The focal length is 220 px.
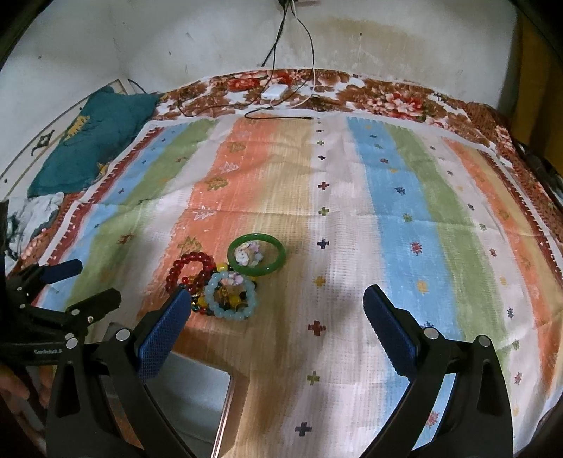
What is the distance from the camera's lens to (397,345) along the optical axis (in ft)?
0.23

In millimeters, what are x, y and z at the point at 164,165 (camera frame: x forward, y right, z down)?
(454, -283, -159)

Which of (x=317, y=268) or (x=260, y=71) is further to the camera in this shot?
(x=260, y=71)

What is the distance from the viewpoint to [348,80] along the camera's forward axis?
0.67 m

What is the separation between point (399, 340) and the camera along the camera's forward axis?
68mm

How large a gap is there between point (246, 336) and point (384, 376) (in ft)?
0.52

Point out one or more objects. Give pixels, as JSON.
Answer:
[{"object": "red bracelet", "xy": [190, 270]}, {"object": "blue bracelet", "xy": [231, 299]}, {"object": "green bangle", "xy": [256, 254]}]

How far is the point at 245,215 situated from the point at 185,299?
23.7 centimetres

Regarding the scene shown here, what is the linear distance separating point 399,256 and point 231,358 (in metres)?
0.25

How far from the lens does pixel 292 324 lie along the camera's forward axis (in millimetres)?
221

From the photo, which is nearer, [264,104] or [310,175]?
[310,175]

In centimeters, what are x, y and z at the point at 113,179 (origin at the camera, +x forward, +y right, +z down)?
(45.1, -45.7, -14.0)

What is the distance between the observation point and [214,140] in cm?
49.8

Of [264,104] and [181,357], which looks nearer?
[181,357]

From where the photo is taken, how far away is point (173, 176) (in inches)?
16.42

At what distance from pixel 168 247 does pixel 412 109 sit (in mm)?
863

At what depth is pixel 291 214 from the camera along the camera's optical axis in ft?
1.07

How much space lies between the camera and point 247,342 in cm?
21.1
